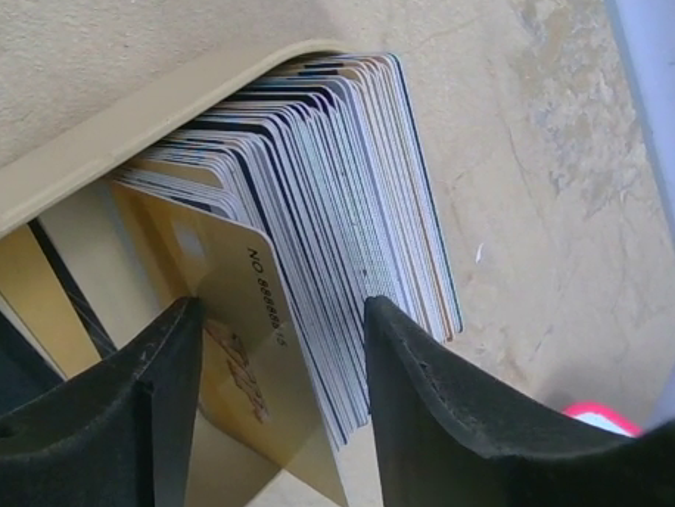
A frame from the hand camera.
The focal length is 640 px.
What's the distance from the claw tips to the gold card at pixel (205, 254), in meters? ~0.022 m
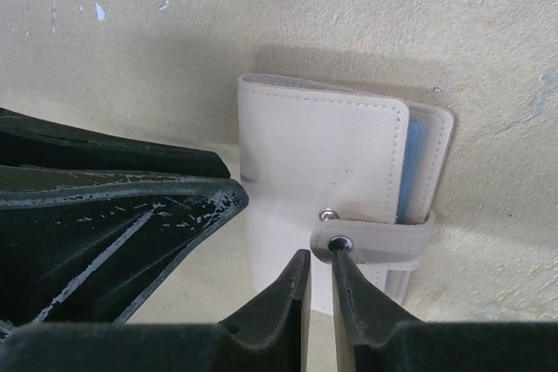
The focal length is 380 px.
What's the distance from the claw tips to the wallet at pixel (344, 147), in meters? ~0.043 m
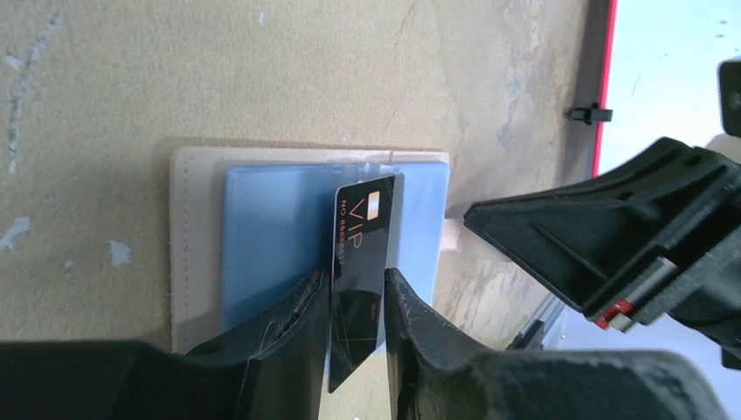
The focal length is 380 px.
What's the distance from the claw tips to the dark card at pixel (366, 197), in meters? ~0.032 m
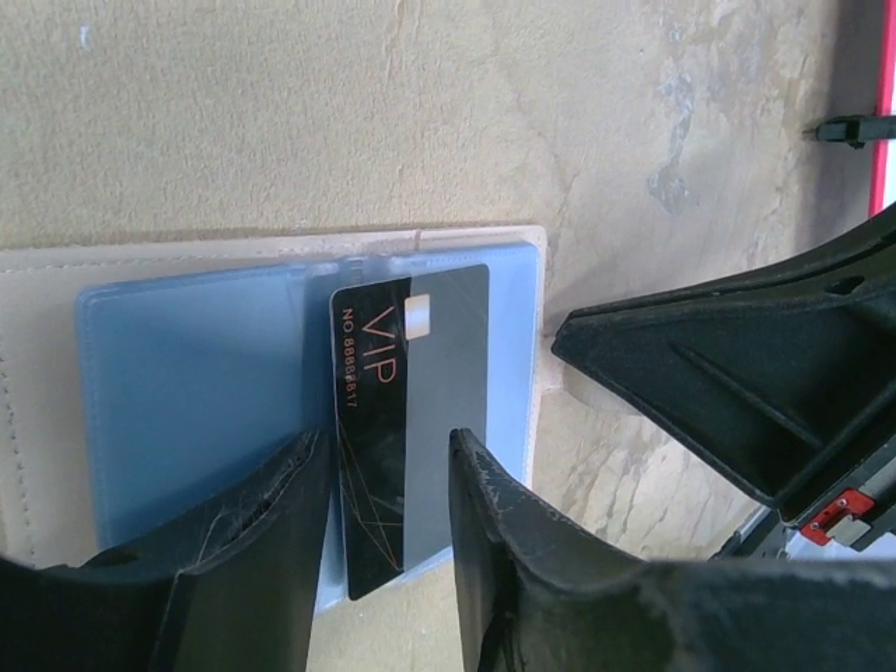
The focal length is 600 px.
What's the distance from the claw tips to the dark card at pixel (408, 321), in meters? ~0.032 m
